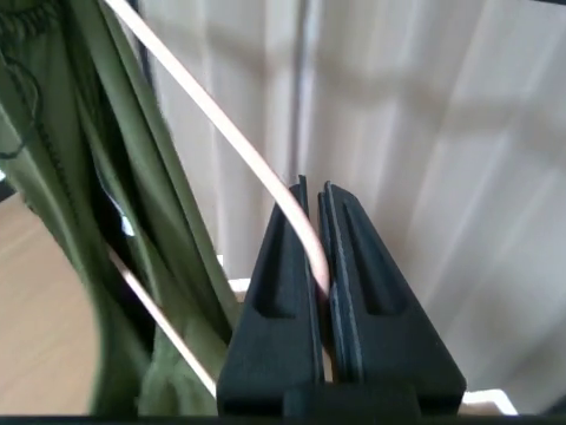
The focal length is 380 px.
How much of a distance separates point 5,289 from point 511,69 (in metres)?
1.454

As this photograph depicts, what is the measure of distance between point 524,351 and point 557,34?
0.732 metres

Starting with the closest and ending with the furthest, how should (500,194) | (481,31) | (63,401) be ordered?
(481,31) < (500,194) < (63,401)

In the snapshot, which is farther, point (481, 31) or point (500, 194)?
point (500, 194)

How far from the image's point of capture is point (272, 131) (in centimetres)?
69.8

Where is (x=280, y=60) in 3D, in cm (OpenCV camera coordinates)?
(-0.5, -23.4, 58.9)

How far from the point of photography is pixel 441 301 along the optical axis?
2.852 feet

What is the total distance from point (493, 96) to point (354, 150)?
229 mm

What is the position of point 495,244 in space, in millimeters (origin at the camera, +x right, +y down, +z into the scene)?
(389, 59, 690)

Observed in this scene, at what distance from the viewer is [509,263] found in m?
0.709

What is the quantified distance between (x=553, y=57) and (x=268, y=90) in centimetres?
39.7

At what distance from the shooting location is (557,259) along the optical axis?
2.161 ft

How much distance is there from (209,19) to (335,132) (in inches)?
10.46

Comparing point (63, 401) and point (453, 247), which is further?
point (63, 401)

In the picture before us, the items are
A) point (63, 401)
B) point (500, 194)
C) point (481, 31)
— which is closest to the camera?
point (481, 31)

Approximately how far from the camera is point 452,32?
475 mm

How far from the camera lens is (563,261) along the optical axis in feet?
2.160

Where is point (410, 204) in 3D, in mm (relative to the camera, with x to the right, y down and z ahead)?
(237, -14, 705)

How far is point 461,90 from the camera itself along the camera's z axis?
523 mm

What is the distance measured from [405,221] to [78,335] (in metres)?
0.977

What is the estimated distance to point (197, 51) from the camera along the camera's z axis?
0.629 meters

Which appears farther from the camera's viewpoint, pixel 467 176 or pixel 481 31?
pixel 467 176

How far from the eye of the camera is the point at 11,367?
105.7cm
